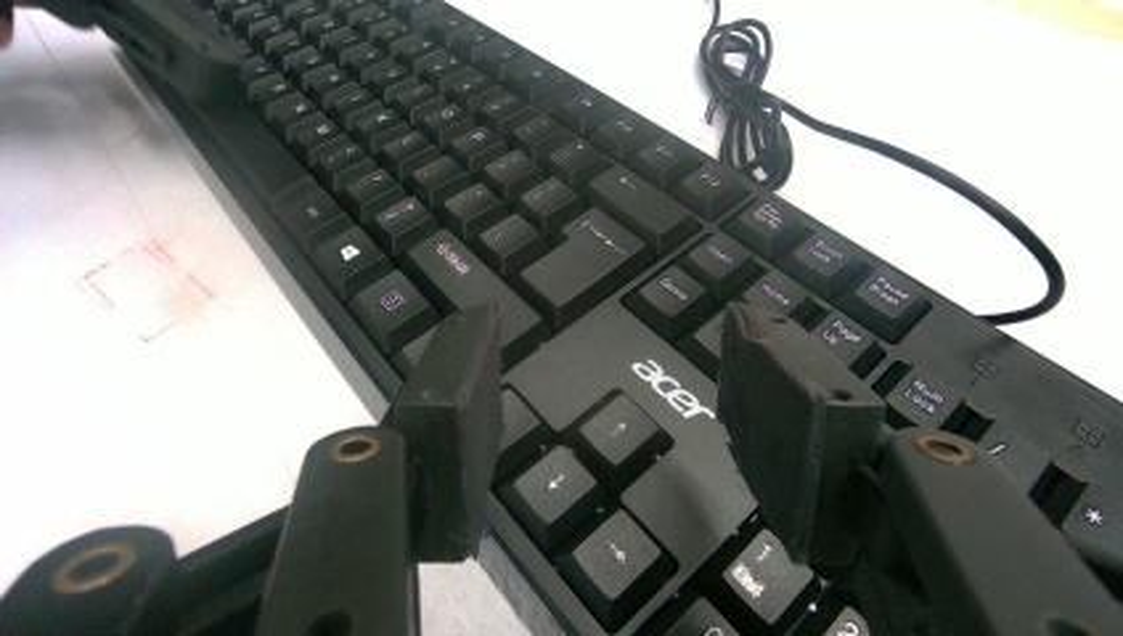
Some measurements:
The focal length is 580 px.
Operator: Would a 0.007 meters slot accommodate the arrow keys located at (584, 483) widthwise? (Y/N)
Robot: N
Operator: Measure the arrow keys located at (584, 483) to the faint red square located at (144, 287), straight line. No need to be exact. Answer in a sentence.
Robot: I'd say 0.16 meters.
Operator: How far does the faint red square located at (144, 287) lie from the point of view of this shot? No need to be exact. Tell me briefly.
Robot: Close to 0.19 meters.
